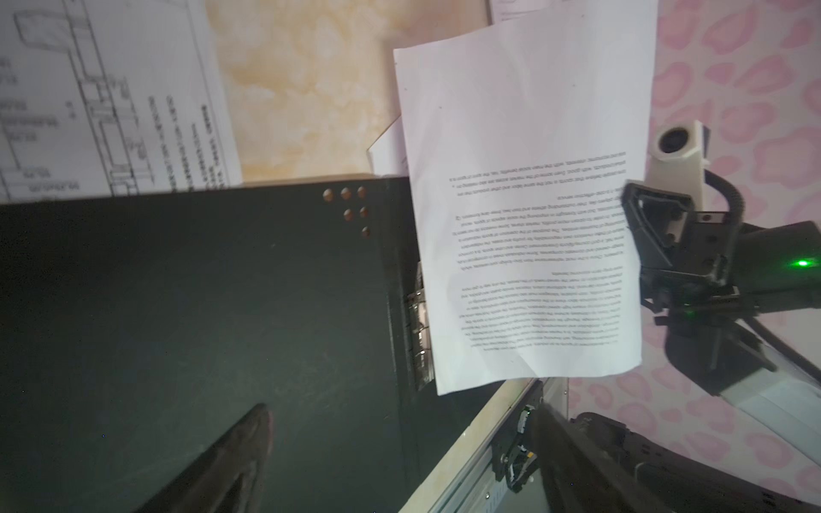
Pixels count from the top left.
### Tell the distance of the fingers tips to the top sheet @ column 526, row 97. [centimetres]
24.2

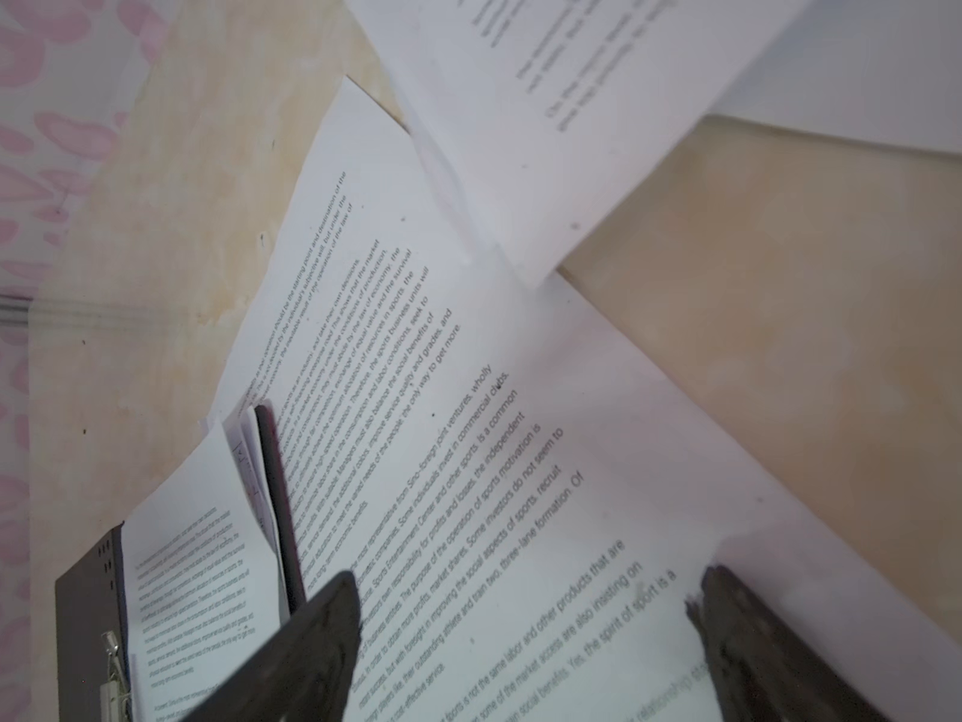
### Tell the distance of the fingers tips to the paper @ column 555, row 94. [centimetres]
12.2

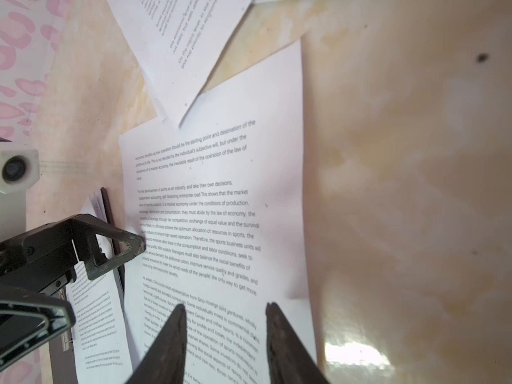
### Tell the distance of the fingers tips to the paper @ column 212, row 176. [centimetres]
8.5

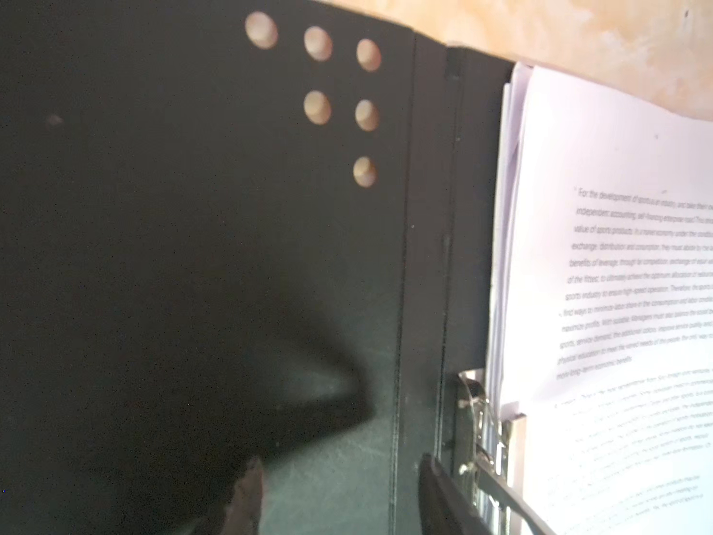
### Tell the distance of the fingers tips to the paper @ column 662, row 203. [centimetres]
19.1

